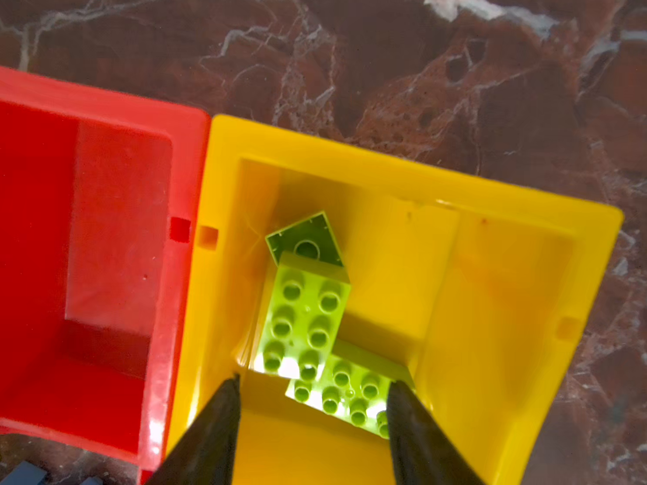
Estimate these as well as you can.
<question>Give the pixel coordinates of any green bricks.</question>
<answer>(305,315)</answer>
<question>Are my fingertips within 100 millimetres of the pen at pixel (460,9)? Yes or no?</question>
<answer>I can't answer that: there isn't a pen in the photo.</answer>
